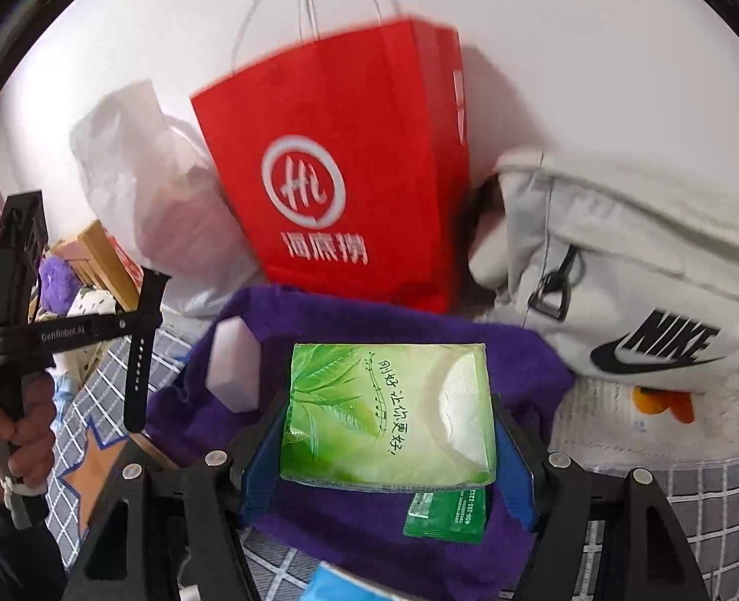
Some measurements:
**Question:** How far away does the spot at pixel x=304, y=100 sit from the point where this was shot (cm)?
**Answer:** 19.1 cm

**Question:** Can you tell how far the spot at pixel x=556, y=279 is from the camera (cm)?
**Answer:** 20.3 cm

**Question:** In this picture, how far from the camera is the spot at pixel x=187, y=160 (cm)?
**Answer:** 31.7 cm

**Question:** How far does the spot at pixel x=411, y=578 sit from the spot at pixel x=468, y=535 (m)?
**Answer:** 0.048 m

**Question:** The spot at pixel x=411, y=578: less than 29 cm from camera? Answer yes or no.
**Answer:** yes

